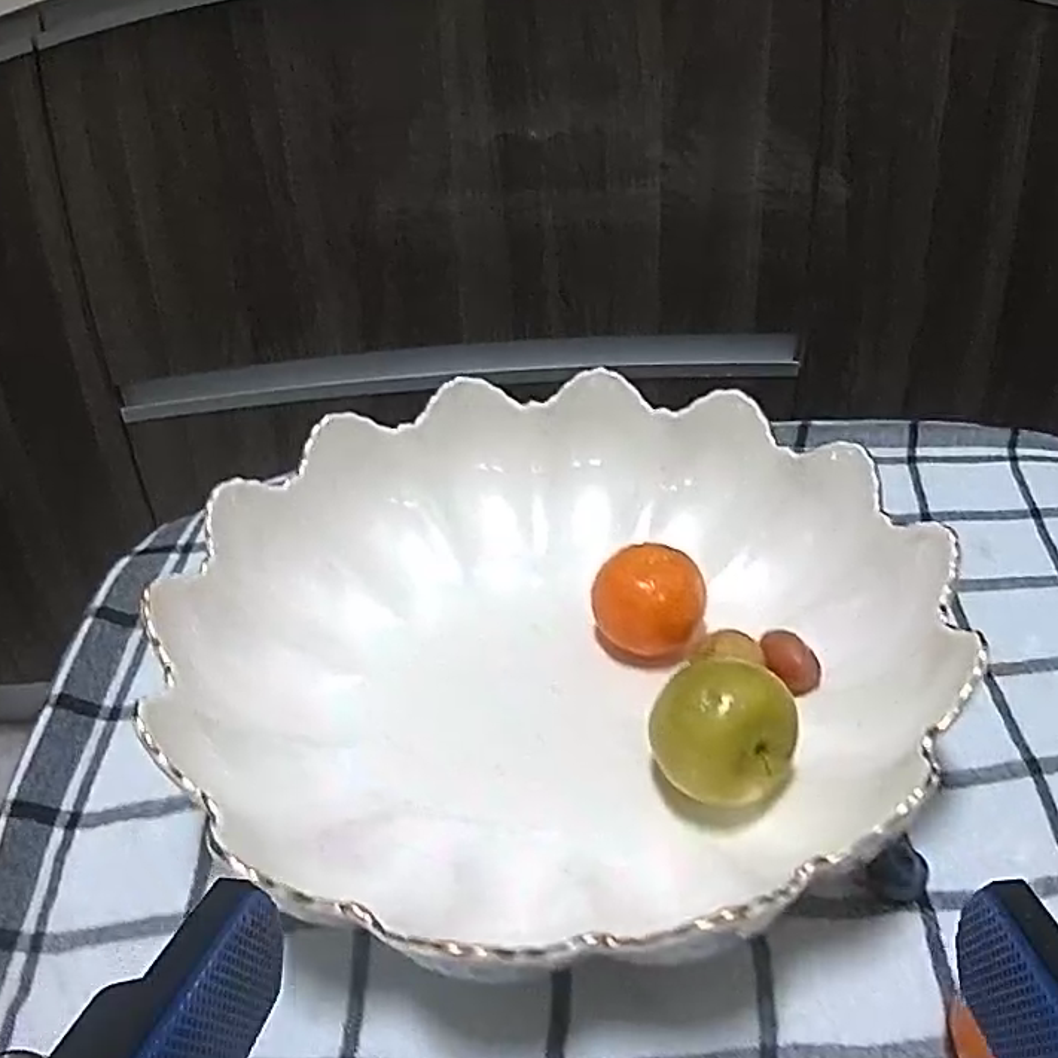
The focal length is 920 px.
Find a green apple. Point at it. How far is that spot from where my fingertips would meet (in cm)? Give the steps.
Where the fingertips would meet: pixel (618, 878), depth ~ 13.1 cm
Green apple: pixel (723, 717), depth ~ 27.7 cm
Ahead = object depth - fingertip depth = 27.7 - 13.1 = 14.6 cm
Right of the fingertips ~ 3.2 cm
Down from the fingertips ~ -1.1 cm
Straight-line distance = sqrt(ahead**2 + right**2 + down**2) = sqrt(14.6**2 + 3.2**2 + (-1.1)**2) = 15.0 cm
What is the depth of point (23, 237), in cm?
57.3
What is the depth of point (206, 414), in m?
0.709
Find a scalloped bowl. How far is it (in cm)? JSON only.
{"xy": [393, 710], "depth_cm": 33.4}
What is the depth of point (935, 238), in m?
0.655
